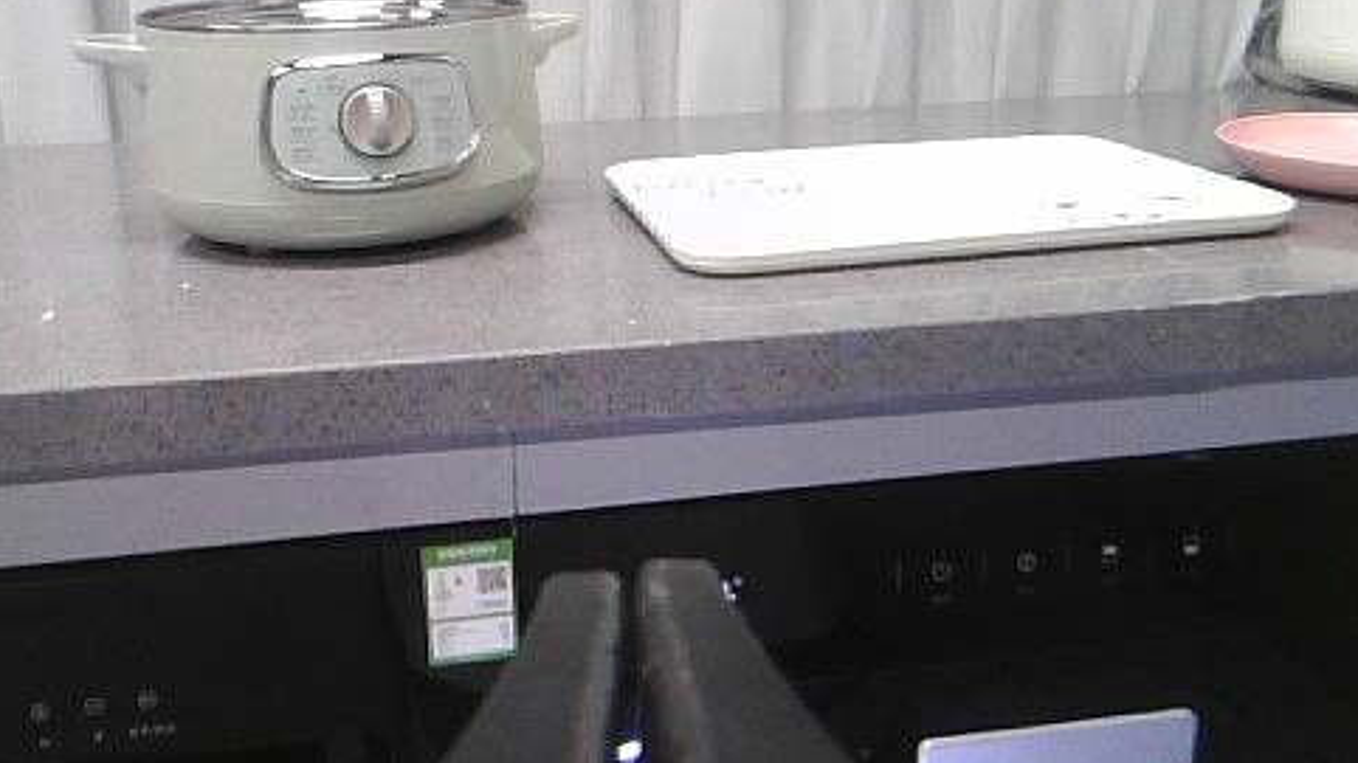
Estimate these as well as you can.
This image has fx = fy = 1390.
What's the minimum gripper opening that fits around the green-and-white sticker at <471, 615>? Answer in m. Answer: 0.043
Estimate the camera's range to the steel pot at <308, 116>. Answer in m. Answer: 0.756
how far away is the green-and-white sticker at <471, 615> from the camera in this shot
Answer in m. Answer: 0.694
